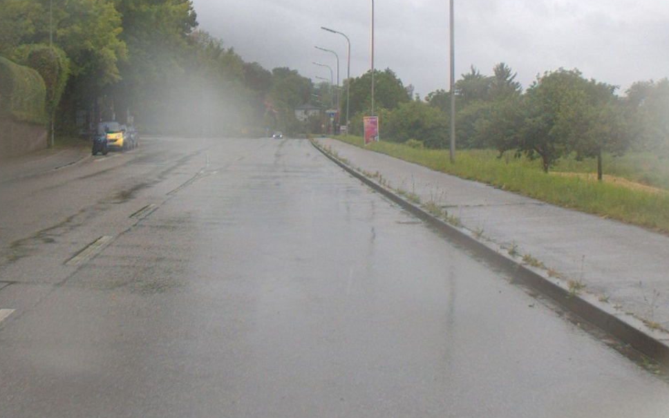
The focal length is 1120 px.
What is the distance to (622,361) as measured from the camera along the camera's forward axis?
748cm

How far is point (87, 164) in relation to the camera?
38817 mm

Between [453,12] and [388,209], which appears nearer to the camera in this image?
[388,209]

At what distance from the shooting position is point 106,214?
18.2m

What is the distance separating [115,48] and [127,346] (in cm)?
5889

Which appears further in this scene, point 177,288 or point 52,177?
point 52,177

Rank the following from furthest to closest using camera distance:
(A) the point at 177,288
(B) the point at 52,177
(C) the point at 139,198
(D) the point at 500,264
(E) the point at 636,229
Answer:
(B) the point at 52,177
(C) the point at 139,198
(E) the point at 636,229
(D) the point at 500,264
(A) the point at 177,288

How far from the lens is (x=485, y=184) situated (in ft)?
79.7

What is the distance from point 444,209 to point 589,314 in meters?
8.77

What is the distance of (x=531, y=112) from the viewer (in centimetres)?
7327

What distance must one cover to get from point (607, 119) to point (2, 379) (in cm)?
5920

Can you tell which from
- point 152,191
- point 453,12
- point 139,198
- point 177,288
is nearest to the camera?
point 177,288

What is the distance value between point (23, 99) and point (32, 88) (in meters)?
2.69

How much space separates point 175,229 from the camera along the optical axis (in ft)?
52.3

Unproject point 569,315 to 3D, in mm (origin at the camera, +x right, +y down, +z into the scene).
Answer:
(1922, 826, 9337)

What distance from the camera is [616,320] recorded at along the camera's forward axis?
8.83 meters

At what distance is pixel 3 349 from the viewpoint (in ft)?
24.4

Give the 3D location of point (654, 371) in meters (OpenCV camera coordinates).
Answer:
(2.03, 0.98, 7.27)

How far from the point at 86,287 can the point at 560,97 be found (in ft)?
212

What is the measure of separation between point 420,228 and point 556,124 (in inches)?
2191

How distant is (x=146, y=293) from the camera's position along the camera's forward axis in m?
10.1

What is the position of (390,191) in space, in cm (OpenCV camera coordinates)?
(122, -38, 2461)
